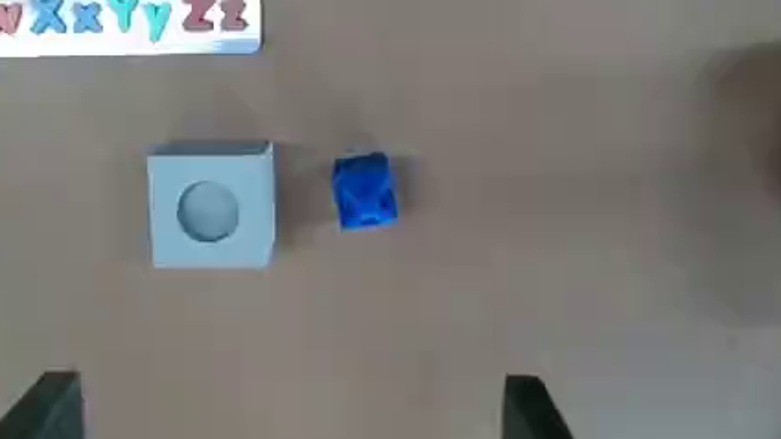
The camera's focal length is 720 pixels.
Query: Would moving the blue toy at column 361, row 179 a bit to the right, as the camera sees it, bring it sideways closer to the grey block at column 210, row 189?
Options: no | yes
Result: no
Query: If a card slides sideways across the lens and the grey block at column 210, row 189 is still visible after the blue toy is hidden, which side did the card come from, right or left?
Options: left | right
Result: right
